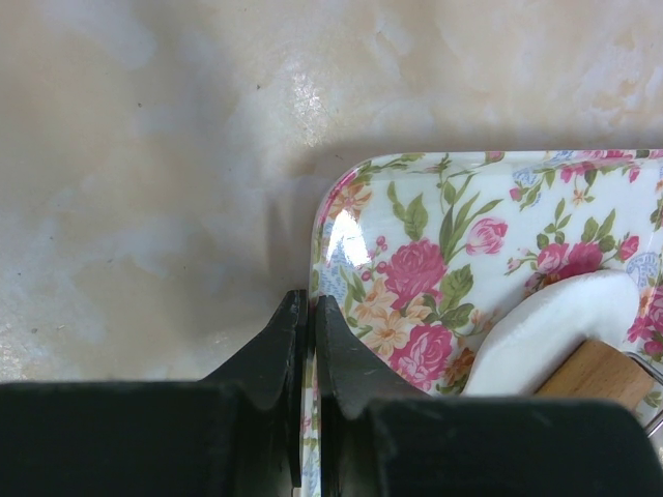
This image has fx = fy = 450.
Question: Which side of the image centre has room free of the wooden roller, left or right?
Answer: Left.

Question: To shove the wooden roller toward the middle of the image, which side of it do you press on, right or left?
Answer: Right.

Question: If the camera wanted to lean toward the dumpling wrapper, which way would it lean, right or left?
Answer: Right.

